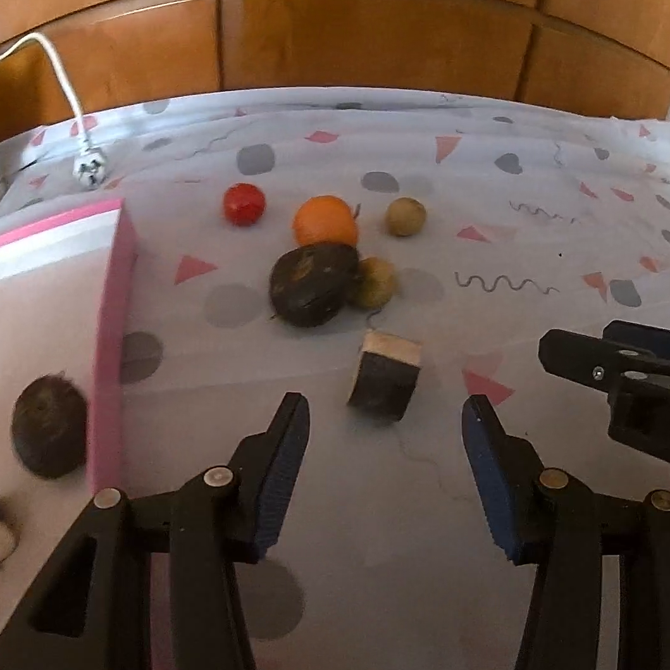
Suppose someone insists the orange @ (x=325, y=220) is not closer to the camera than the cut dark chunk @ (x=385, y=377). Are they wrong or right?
Right.
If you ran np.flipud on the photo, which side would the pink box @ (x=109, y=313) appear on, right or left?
Left.
